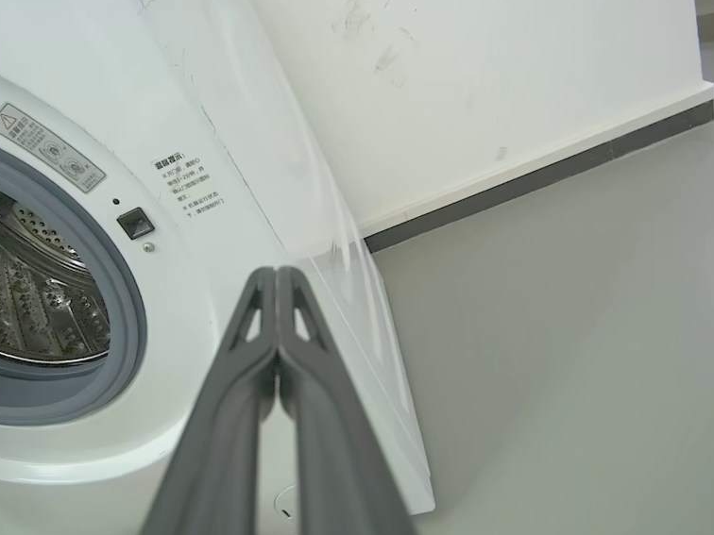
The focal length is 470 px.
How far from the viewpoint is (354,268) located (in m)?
0.680

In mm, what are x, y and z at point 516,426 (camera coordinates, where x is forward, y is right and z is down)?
(651, 202, 205)

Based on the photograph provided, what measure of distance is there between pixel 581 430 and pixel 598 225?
408 mm

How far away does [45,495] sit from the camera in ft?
1.668

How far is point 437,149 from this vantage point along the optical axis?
0.962 metres

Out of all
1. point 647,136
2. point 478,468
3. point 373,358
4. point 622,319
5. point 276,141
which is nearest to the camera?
point 276,141

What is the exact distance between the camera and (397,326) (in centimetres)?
87.9

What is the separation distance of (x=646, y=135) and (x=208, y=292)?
94.9 cm

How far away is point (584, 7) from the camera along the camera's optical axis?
846 mm

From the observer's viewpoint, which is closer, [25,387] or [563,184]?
[25,387]

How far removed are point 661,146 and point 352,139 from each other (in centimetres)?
58.6

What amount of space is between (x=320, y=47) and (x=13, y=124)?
2.115 feet

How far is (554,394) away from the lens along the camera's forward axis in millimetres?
666

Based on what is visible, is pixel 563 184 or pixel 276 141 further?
pixel 563 184

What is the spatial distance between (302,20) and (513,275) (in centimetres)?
57.9

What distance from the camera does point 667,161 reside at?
943mm

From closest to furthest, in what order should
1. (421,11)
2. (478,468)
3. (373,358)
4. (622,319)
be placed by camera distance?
(373,358)
(478,468)
(622,319)
(421,11)

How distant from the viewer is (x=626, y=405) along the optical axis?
2.037 feet

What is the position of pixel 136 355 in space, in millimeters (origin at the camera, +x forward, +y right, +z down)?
(418, -209, 84)

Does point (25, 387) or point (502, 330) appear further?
point (502, 330)

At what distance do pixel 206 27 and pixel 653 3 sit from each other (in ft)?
2.712

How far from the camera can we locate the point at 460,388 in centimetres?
73.0

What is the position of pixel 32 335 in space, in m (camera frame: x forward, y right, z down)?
(0.671, -0.517, 0.111)
